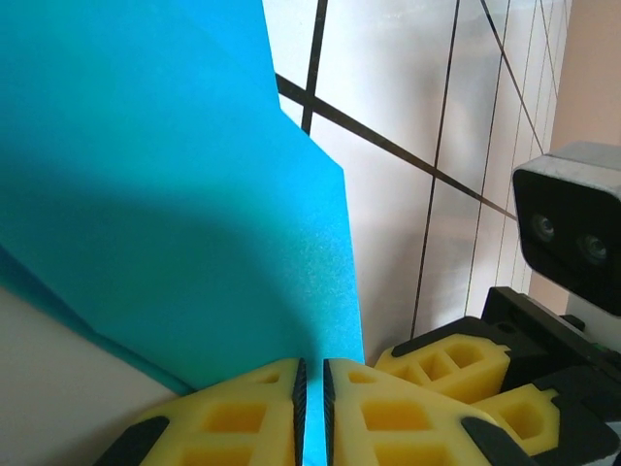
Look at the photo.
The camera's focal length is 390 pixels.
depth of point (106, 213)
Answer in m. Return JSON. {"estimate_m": 0.054}
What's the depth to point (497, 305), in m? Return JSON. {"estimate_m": 0.158}
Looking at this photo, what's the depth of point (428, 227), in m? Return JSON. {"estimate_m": 0.180}
